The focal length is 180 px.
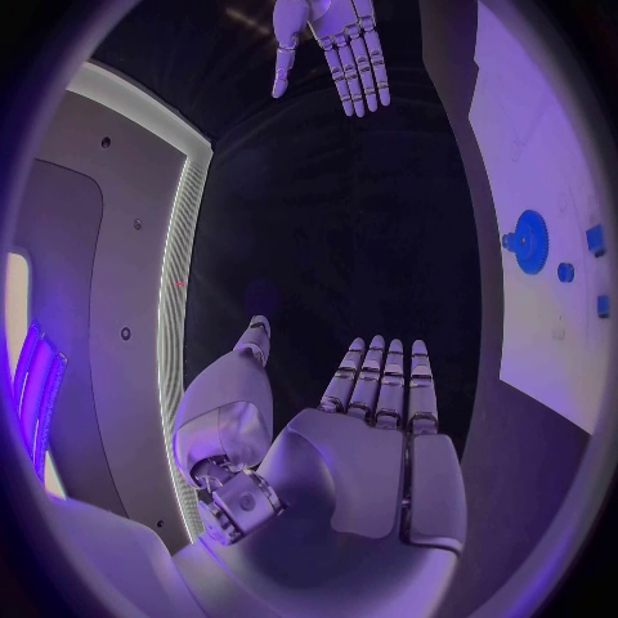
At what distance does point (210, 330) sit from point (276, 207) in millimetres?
720

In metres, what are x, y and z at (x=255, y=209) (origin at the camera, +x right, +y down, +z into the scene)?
(-0.305, -0.437, 0.870)

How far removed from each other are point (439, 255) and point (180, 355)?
1680mm

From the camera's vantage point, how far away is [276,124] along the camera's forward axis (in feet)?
2.764

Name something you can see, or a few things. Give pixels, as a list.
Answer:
- board (533,192)

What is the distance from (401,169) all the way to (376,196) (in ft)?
0.493

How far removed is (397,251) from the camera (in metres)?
0.581

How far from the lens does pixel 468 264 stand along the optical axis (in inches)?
18.46

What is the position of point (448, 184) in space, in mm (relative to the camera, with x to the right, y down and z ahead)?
(536, -389, 493)

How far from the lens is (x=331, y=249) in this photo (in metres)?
0.686

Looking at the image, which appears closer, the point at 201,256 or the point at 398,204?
the point at 398,204

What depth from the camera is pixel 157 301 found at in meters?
0.986

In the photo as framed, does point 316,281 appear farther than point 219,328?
No

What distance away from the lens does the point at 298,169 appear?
766mm

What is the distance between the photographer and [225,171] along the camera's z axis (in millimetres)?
1015

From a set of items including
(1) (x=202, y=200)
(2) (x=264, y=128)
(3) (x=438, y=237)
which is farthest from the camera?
(1) (x=202, y=200)

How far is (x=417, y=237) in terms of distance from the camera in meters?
0.550

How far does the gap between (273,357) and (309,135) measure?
91.7 centimetres
